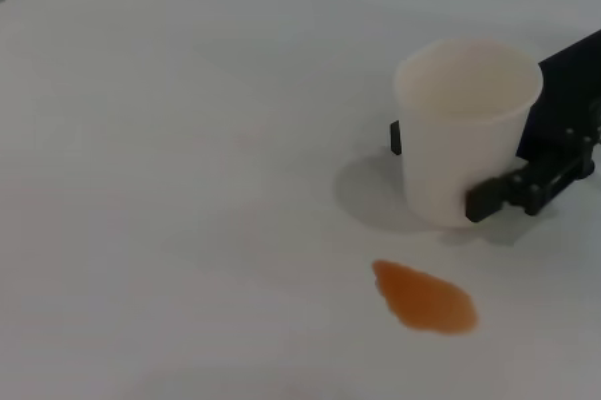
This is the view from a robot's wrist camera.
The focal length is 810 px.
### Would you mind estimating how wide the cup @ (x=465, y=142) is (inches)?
2.4

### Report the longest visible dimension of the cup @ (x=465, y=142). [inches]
3.8

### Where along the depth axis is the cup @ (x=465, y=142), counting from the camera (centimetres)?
38.4

